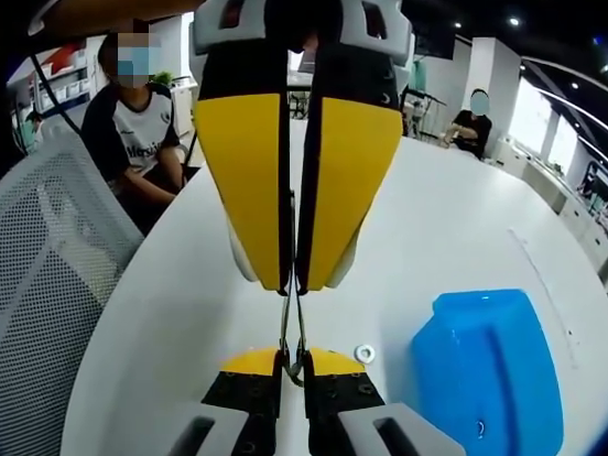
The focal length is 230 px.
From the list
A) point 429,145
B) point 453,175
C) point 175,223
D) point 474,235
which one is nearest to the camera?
point 175,223

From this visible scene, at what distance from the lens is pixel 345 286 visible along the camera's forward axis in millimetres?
198

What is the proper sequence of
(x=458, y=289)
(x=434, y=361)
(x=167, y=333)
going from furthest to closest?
(x=458, y=289), (x=167, y=333), (x=434, y=361)

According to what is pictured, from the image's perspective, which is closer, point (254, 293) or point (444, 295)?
point (444, 295)

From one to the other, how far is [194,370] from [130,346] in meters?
0.060

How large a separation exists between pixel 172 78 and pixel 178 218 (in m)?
4.131

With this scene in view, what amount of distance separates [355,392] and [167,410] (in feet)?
0.421

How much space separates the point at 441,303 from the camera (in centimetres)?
12.7

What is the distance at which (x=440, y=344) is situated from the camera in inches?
4.60

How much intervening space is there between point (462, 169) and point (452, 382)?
0.620 meters

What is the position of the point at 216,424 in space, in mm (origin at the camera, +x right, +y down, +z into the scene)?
(-23, 52, 43)

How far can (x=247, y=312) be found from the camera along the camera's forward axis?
0.557ft

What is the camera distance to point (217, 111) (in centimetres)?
4.7

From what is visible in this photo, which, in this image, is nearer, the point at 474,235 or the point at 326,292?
the point at 326,292

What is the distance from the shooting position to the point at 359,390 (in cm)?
6.5

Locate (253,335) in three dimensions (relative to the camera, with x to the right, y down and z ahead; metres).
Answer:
(-0.037, 0.078, 0.155)

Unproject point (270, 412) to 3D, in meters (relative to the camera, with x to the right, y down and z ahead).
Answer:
(-0.010, 0.057, 0.055)

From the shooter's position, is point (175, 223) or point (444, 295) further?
point (175, 223)

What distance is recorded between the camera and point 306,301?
0.184 m

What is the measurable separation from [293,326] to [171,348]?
0.315 feet

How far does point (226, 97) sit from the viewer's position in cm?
4.7

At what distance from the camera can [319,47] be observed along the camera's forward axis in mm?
49

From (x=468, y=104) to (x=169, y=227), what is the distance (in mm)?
4658
